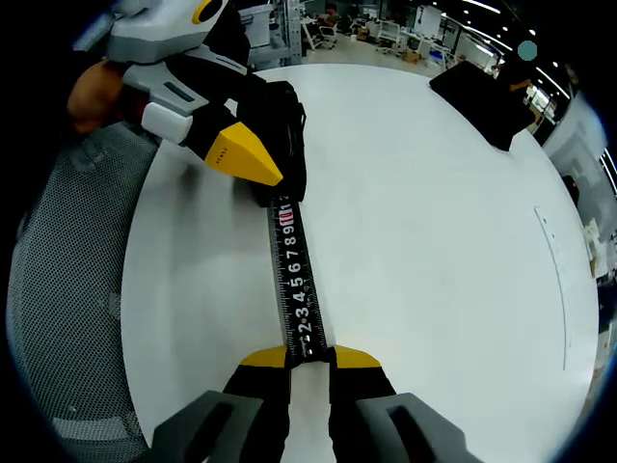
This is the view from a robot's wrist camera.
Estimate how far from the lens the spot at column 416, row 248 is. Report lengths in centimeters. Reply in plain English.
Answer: Looks like 15.4 cm.
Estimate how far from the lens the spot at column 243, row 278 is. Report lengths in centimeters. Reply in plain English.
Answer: Looks like 14.8 cm.
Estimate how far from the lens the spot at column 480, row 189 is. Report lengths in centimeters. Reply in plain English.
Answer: Looks like 17.9 cm.
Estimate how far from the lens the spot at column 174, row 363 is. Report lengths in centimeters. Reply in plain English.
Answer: Looks like 11.9 cm.
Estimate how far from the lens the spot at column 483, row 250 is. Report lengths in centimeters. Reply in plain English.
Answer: Looks like 15.1 cm.
